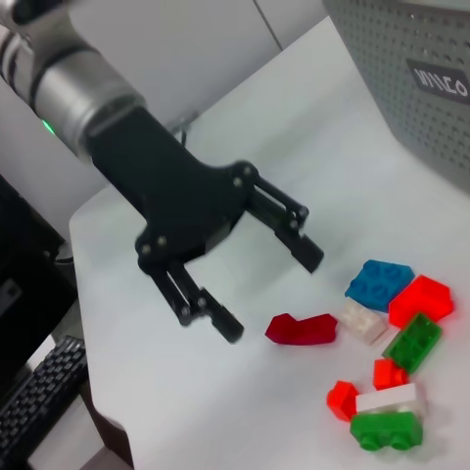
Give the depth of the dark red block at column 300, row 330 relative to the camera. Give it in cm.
38.8 cm
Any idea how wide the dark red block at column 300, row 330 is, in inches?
0.7 in
